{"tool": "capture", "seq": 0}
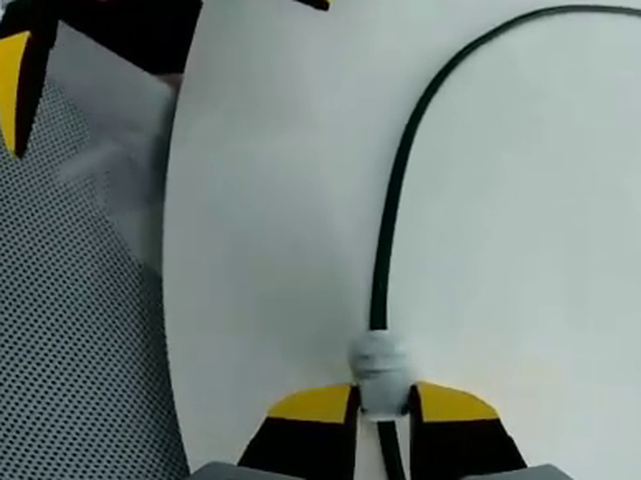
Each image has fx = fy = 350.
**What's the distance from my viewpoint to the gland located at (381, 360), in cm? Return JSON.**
{"value_cm": 11.2}

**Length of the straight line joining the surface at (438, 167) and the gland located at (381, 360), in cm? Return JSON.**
{"value_cm": 9.6}

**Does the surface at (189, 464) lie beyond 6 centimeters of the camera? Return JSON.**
{"value": true}

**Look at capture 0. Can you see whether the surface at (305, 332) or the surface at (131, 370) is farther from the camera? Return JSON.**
{"value": "surface at (131, 370)"}

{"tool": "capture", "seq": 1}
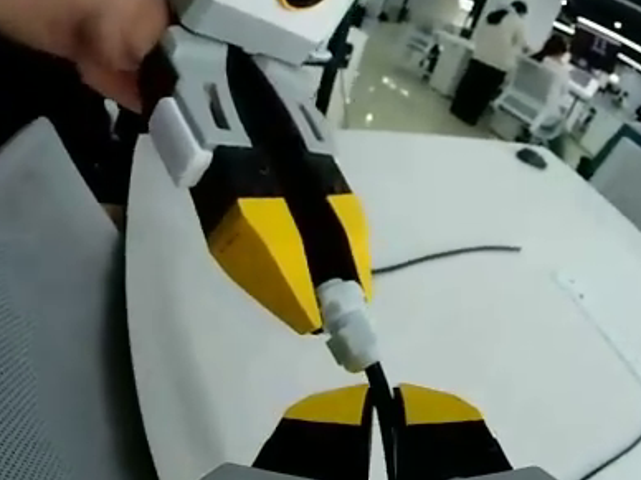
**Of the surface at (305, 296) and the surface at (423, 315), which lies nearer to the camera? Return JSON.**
{"value": "surface at (305, 296)"}

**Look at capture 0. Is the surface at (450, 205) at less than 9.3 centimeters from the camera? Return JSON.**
{"value": false}

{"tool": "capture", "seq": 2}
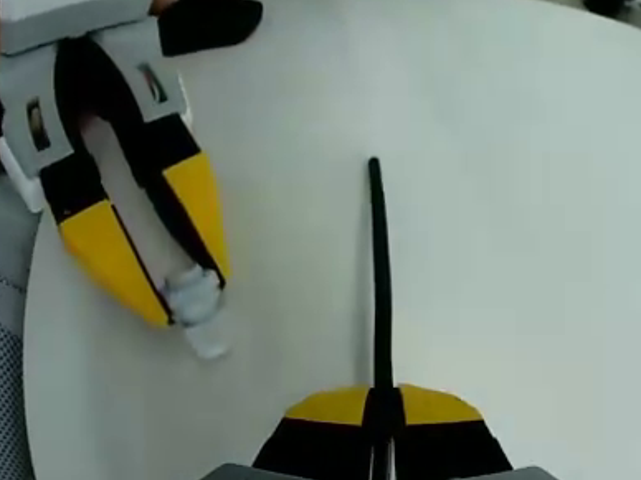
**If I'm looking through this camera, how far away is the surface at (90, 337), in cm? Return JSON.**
{"value_cm": 13.9}

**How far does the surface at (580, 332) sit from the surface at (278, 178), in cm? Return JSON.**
{"value_cm": 16.9}

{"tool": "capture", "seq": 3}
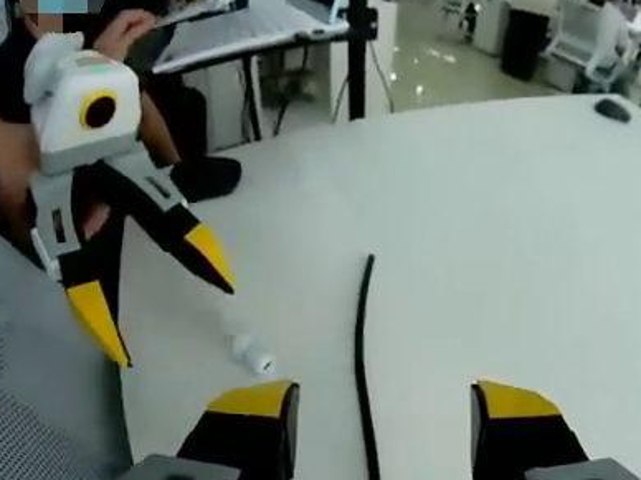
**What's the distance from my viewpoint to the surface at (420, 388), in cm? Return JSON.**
{"value_cm": 22.9}

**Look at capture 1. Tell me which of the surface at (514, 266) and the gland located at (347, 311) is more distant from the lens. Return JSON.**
{"value": "surface at (514, 266)"}

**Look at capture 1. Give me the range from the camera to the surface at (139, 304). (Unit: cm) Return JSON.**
{"value_cm": 30.9}

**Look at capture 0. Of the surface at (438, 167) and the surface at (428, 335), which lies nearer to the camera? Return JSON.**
{"value": "surface at (428, 335)"}

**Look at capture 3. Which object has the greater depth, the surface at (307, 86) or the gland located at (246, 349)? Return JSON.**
{"value": "surface at (307, 86)"}

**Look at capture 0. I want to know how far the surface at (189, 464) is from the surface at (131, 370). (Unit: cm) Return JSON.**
{"value_cm": 6.6}

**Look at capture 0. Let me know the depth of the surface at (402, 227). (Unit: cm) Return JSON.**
{"value_cm": 15.2}

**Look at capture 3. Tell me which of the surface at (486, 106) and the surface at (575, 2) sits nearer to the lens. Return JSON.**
{"value": "surface at (486, 106)"}

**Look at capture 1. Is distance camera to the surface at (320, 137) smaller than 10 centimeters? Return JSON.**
{"value": false}

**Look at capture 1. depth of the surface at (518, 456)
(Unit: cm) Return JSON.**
{"value_cm": 25.2}

